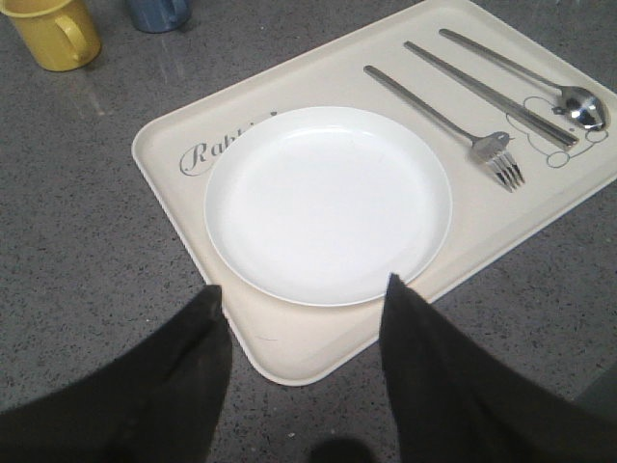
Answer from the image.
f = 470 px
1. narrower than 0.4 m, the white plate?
Yes
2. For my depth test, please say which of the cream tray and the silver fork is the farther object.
The silver fork
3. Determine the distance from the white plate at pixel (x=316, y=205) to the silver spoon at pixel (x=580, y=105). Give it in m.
About 0.248 m
